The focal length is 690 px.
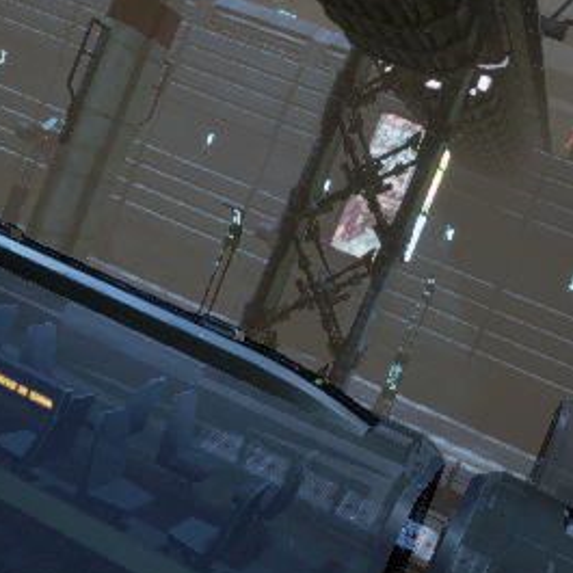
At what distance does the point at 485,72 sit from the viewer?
1686cm

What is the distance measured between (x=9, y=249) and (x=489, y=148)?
58.2ft

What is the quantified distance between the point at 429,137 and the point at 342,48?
1729cm

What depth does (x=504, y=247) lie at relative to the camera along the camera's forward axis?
1103 inches

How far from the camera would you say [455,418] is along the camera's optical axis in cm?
2904

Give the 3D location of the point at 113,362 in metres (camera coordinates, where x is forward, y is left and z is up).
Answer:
(21.87, 4.73, -2.13)

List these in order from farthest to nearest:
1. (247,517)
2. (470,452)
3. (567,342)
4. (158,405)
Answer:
(567,342), (470,452), (158,405), (247,517)

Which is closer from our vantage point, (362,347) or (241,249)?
(362,347)

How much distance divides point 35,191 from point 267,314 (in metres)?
23.4

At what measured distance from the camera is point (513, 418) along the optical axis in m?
27.9

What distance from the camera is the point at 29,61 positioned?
1472 inches

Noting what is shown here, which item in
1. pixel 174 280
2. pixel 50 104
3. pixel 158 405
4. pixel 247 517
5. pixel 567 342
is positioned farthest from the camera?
pixel 50 104

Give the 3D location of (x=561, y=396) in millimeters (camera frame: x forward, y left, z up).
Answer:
(26877, -11299, -4523)

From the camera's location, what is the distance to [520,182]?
2759 centimetres

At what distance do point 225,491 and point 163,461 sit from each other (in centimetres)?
891

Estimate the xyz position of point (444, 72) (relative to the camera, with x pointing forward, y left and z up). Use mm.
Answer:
(14466, -3461, 4674)

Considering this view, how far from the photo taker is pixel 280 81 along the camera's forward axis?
31935 millimetres

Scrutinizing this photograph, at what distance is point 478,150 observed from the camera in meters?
22.4

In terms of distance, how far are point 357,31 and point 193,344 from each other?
31.9 feet

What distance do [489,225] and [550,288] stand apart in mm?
3692

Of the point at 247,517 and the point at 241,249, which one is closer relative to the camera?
the point at 247,517

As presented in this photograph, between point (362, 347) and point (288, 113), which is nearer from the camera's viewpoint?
point (362, 347)

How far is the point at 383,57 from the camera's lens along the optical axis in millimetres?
15155
